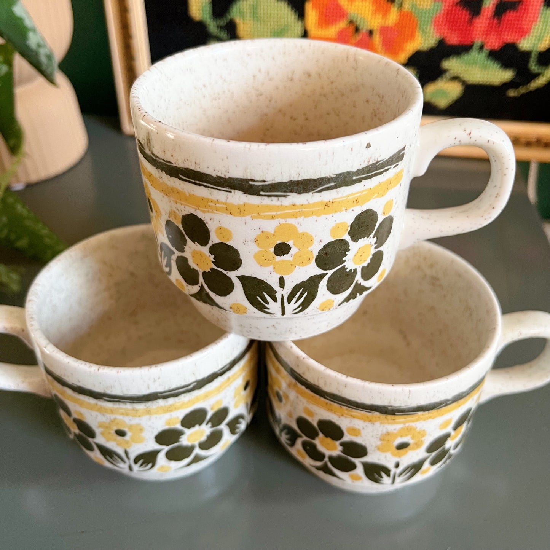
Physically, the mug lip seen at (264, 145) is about 80 millimeters in length.
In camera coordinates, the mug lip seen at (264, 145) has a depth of 218 millimeters.
